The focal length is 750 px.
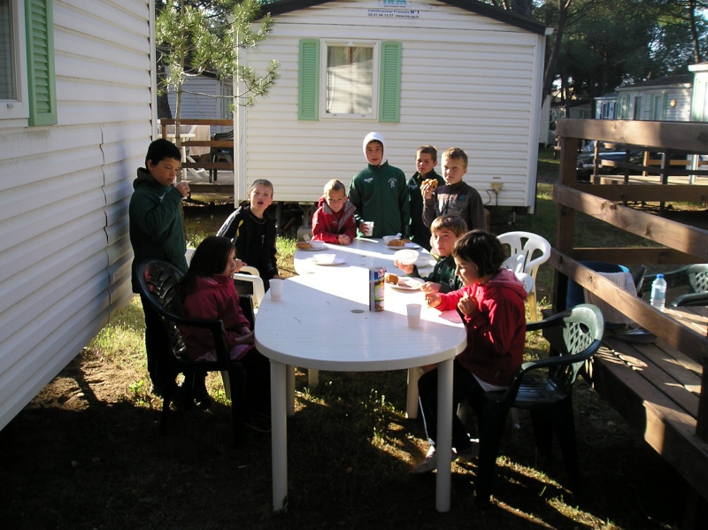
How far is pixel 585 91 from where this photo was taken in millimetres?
43594

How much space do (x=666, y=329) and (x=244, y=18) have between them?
7047mm

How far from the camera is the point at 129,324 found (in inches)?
251

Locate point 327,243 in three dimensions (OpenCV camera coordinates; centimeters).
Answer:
(-20, -16, 565)

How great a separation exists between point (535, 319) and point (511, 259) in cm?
58

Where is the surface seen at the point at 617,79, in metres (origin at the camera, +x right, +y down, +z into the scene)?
(14.43, -10.19, 41.22)

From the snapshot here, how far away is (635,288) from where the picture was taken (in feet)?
15.4

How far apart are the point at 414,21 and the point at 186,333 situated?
772cm

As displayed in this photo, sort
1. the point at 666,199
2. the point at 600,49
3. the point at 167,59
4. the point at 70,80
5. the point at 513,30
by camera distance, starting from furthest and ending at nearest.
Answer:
the point at 600,49 > the point at 513,30 > the point at 167,59 > the point at 666,199 > the point at 70,80

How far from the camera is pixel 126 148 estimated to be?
542cm

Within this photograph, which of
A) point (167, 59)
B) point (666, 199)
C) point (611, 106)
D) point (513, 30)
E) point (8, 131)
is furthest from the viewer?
point (611, 106)

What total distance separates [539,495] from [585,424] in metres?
1.08

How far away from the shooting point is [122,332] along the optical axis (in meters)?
6.04

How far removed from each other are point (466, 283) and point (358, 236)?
237 centimetres

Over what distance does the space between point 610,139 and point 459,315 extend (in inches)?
49.7

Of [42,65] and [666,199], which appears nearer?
[42,65]

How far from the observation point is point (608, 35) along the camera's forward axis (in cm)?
3769

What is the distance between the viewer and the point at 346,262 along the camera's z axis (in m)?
4.97

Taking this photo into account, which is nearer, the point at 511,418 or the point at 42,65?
the point at 42,65

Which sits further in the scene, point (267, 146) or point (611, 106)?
point (611, 106)

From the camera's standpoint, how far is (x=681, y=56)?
138ft

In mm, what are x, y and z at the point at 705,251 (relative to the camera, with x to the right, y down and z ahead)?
(1319, -50, 2818)

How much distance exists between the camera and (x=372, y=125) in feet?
35.7
